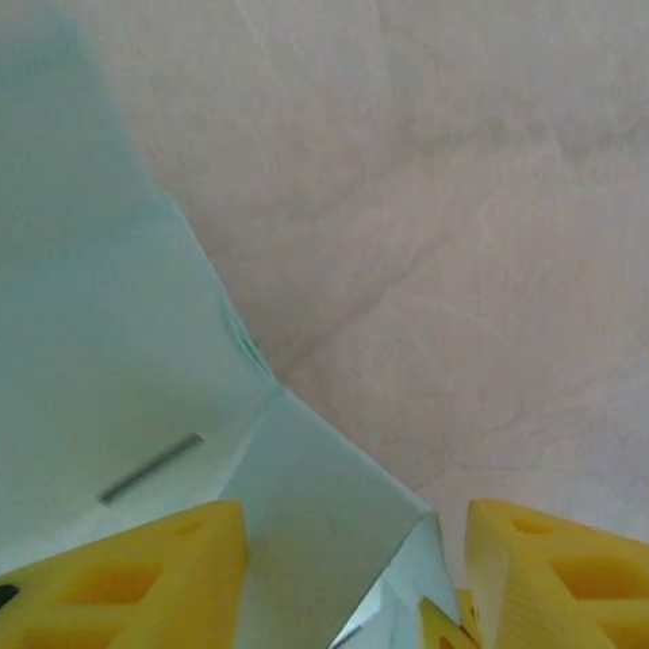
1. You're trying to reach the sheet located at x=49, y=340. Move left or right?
left
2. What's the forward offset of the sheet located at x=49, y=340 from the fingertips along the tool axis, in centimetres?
2.0
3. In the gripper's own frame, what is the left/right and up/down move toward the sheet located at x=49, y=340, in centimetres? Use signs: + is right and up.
(-5.7, 2.7)
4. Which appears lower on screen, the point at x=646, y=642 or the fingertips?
the point at x=646, y=642
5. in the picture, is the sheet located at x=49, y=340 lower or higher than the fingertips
higher
